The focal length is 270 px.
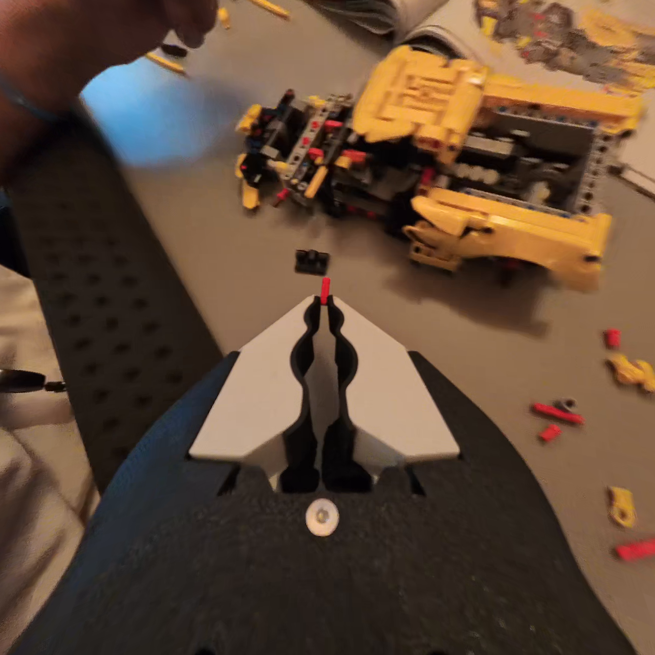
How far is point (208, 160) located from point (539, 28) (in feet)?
0.962

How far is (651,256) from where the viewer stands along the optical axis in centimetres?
17.1

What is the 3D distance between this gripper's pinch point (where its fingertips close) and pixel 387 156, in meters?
0.108

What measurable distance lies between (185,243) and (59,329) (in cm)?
10.7

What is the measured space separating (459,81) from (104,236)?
263mm

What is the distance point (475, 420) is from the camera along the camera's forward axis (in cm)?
7.2

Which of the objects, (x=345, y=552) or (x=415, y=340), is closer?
(x=345, y=552)

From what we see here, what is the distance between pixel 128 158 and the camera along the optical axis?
0.267 m

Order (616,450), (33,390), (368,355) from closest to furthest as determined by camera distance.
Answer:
(368,355) < (616,450) < (33,390)

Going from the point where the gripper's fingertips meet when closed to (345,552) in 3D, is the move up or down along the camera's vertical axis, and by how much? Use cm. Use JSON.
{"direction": "down", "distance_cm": 5.2}

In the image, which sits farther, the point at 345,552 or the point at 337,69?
the point at 337,69

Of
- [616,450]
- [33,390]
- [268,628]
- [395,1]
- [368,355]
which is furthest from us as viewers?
[395,1]

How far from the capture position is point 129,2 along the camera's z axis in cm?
19.9

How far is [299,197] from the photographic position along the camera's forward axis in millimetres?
202

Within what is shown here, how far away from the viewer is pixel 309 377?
0.182 metres

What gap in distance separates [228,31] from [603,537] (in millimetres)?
521

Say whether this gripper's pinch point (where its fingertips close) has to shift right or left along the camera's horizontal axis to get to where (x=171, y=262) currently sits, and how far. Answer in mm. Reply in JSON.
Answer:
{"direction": "left", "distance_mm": 126}

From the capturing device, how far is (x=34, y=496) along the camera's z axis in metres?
0.172

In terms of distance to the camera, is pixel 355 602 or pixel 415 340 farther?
pixel 415 340

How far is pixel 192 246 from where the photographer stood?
226 mm

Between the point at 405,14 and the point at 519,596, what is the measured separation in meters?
0.365

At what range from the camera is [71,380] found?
0.602 feet

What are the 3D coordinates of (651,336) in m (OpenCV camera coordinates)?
(0.188, 0.005, 0.159)

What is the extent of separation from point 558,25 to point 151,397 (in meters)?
0.415

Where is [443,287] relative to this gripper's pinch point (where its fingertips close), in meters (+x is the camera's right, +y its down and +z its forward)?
(0.080, -0.012, 0.034)

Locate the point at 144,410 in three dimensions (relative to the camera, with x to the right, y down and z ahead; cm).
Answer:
(-11.3, 5.2, 17.1)

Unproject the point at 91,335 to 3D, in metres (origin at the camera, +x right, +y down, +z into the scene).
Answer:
(-0.164, 0.006, 0.191)
